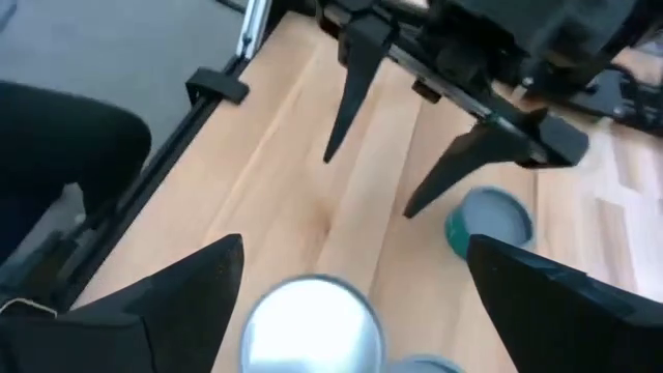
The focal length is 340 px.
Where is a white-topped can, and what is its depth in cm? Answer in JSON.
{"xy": [311, 323], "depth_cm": 15.3}
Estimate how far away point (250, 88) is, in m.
0.352
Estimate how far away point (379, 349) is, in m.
0.153
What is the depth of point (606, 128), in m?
0.396
